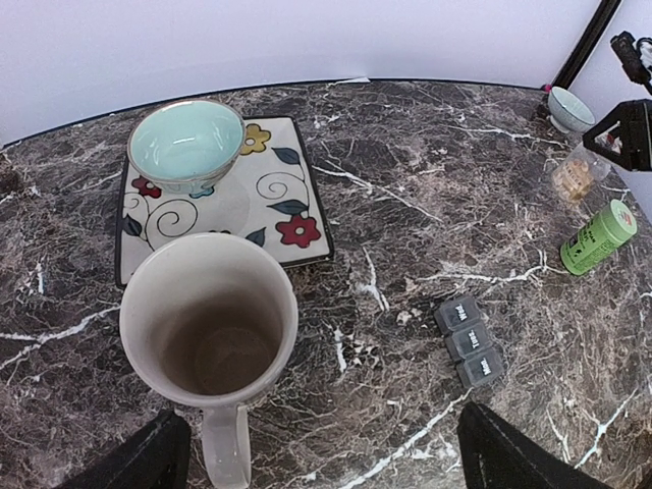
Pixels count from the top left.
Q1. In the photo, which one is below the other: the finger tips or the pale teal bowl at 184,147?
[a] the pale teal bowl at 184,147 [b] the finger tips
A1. [b] the finger tips

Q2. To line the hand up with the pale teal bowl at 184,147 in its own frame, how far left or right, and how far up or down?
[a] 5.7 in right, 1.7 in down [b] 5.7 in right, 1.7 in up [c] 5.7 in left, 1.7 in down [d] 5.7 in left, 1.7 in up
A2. [d] 5.7 in left, 1.7 in up

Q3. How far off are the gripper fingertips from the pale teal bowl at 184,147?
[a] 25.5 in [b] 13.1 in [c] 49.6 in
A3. [b] 13.1 in

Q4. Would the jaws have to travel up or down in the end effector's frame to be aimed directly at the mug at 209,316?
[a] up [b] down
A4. [b] down

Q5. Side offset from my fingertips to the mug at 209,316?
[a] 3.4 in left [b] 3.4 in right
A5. [a] 3.4 in left

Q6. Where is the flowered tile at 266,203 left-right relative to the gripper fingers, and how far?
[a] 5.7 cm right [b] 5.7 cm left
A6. [b] 5.7 cm left

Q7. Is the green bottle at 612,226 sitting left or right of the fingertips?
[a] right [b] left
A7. [a] right

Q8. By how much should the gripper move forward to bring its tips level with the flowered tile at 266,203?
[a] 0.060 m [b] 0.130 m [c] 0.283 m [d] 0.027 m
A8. [c] 0.283 m

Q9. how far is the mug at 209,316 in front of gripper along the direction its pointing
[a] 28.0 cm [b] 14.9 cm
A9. [b] 14.9 cm

